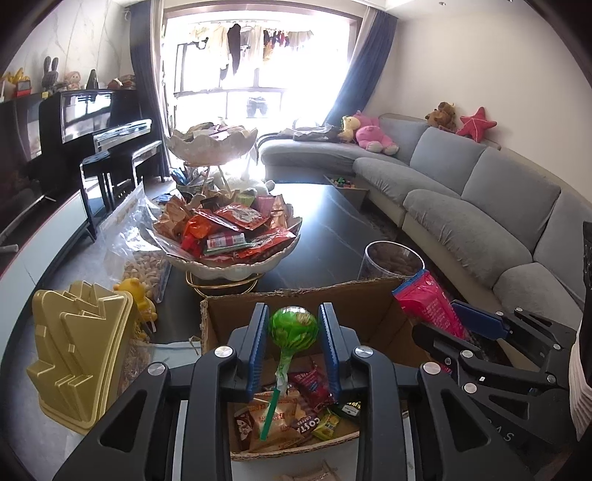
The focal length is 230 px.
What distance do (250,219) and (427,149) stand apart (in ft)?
6.05

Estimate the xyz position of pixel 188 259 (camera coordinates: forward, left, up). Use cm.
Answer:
(34.4, 17.1, -1.2)

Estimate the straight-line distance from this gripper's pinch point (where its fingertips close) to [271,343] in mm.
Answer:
160

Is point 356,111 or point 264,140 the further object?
point 356,111

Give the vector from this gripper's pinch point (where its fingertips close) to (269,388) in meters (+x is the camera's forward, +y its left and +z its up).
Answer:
(0.119, 0.029, -0.138)

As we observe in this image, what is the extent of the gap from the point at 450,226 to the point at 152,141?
2494 mm

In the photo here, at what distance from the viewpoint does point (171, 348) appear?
295 millimetres

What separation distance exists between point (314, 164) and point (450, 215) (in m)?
1.12

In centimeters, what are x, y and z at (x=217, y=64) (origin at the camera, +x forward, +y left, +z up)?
(221.1, 104.2, 257.4)

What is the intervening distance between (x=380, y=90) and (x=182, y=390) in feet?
10.00

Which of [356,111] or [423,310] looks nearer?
[423,310]

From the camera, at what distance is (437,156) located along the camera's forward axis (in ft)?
4.76

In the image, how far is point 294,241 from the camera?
1.233ft

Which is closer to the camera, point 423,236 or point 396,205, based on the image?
point 423,236

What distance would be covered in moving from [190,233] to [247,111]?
392.2cm

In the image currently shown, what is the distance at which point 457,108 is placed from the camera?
4.372 feet

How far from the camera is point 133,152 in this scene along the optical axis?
1.35 m

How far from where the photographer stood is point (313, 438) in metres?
0.20

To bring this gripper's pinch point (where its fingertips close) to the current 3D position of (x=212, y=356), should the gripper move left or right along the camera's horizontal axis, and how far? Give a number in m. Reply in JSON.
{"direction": "left", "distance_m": 0.030}

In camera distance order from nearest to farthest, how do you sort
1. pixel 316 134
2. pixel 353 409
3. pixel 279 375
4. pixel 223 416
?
pixel 223 416 < pixel 279 375 < pixel 353 409 < pixel 316 134

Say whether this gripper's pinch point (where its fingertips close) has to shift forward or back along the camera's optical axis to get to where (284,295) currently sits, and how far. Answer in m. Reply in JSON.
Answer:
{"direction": "forward", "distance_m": 0.088}

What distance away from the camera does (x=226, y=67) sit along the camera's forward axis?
2.24 m

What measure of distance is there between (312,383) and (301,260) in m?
0.30

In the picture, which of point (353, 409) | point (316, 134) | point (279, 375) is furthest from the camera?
point (316, 134)

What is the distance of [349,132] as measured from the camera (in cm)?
208.0

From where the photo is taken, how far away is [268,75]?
2956 mm

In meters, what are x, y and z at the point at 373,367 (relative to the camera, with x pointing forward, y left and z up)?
(0.069, -0.028, -0.041)
